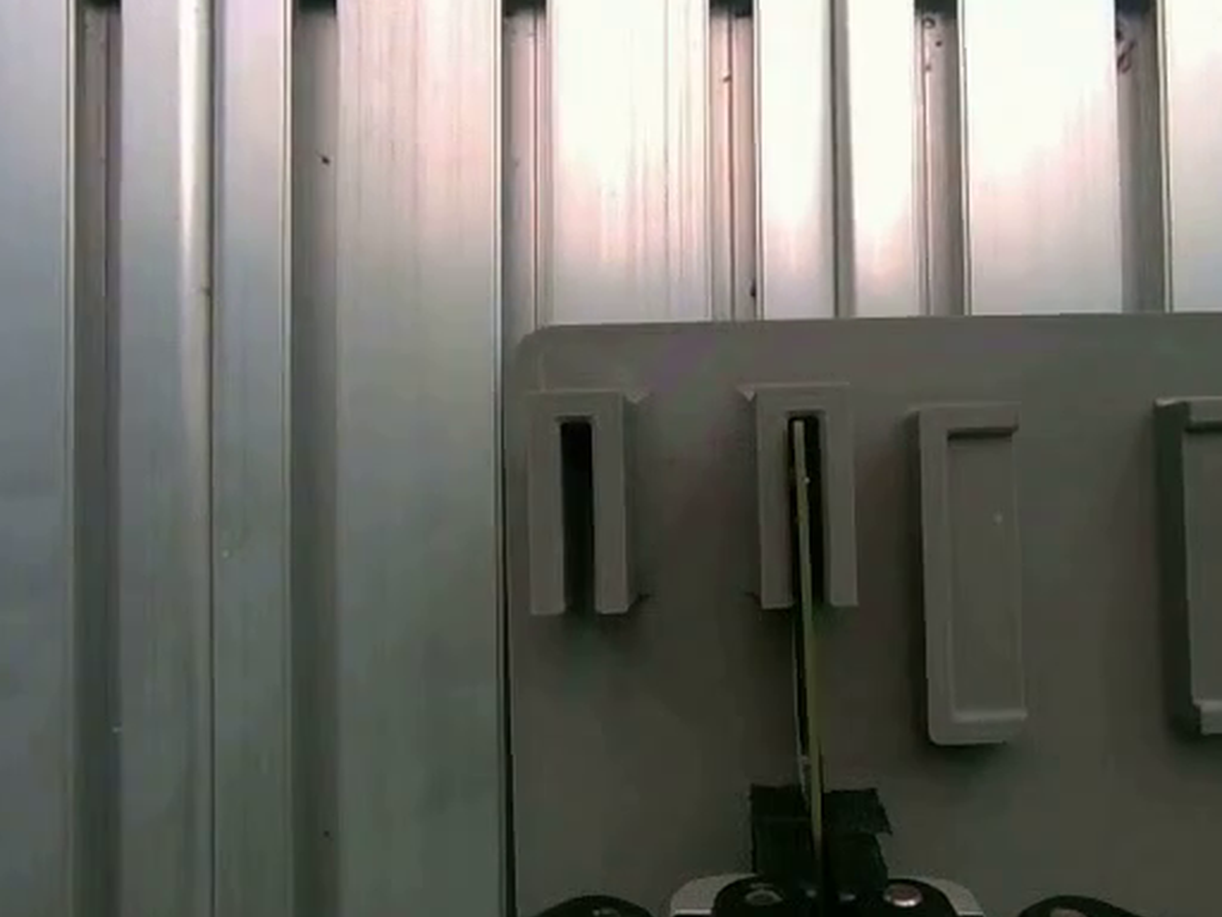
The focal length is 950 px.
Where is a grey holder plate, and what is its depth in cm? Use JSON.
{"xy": [1127, 677], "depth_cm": 17.3}
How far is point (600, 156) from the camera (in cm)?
18.0
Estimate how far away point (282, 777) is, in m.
0.17
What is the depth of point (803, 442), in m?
0.15
